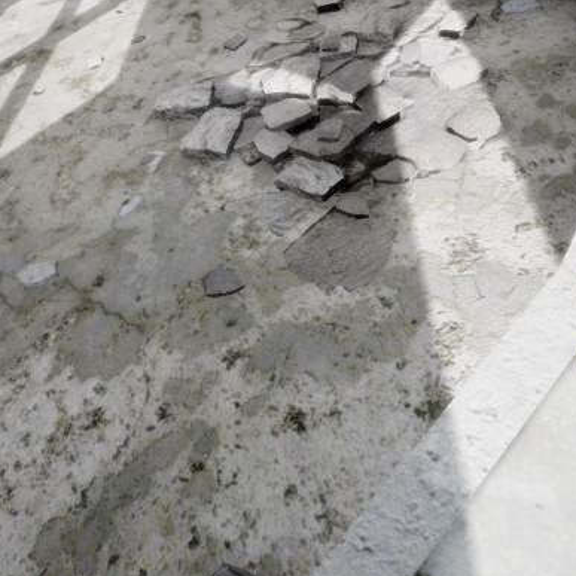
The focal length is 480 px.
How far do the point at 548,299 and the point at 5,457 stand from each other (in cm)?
210

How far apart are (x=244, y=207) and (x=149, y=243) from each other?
0.50 m

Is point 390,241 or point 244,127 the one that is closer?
point 390,241

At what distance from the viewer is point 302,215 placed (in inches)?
87.1

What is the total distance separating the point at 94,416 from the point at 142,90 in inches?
90.4

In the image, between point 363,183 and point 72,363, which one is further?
point 363,183

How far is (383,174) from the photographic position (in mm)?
2235

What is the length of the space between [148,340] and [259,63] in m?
2.04

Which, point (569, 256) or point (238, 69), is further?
point (238, 69)

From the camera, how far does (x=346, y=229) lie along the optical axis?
6.94 feet

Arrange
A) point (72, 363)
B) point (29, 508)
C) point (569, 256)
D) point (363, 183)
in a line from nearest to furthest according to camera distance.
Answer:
point (29, 508) → point (569, 256) → point (72, 363) → point (363, 183)

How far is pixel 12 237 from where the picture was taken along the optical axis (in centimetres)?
250

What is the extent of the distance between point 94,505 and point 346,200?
5.16ft

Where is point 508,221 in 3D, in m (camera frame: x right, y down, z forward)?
(0.90, -0.28, 2.01)

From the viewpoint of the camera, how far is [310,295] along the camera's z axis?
1.96 m

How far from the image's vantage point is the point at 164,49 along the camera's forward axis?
11.3ft

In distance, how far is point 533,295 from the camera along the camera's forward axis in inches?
70.7

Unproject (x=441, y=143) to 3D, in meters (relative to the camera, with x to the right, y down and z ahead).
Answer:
(0.70, -0.67, 2.23)

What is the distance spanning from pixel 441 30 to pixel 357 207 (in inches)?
57.8

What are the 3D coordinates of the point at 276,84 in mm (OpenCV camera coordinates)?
(-76, -1179, 2738)

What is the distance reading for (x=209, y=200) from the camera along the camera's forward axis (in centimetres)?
240

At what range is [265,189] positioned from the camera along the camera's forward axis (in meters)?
2.37

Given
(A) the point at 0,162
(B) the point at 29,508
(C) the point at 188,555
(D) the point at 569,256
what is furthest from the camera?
(A) the point at 0,162
